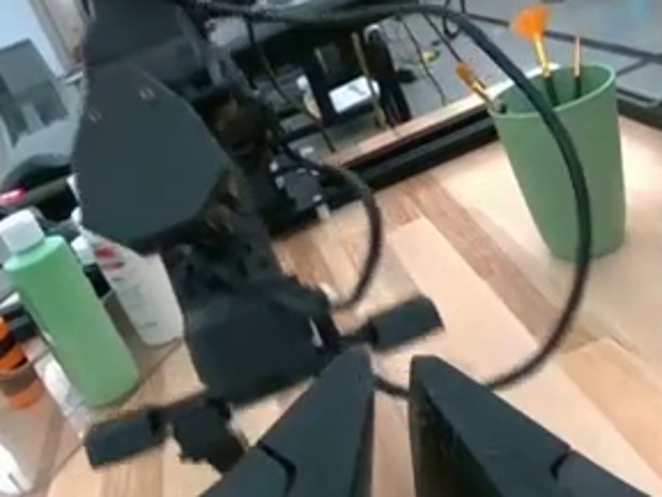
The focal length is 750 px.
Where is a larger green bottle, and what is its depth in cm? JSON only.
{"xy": [42, 268], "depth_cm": 56.3}
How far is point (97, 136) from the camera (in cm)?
30.5
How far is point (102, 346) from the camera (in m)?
0.597
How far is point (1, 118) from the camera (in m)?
4.253
